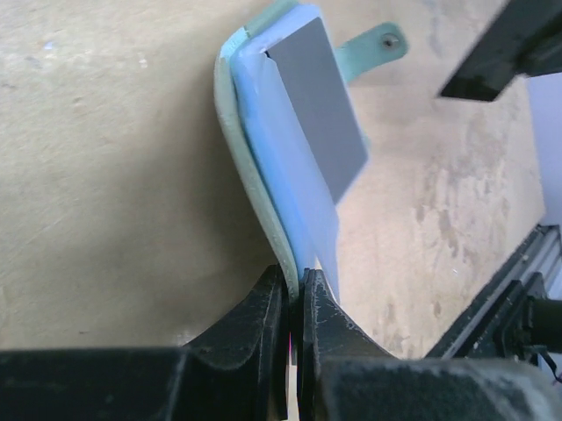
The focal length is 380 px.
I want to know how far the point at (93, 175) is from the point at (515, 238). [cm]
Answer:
49.8 cm
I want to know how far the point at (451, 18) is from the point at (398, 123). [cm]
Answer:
18.9 cm
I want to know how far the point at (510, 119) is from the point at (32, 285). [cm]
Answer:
56.8 cm
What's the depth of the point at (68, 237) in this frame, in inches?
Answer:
5.1 in
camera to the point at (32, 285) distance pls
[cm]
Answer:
12.2 cm
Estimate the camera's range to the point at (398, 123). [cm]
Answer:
28.4 cm
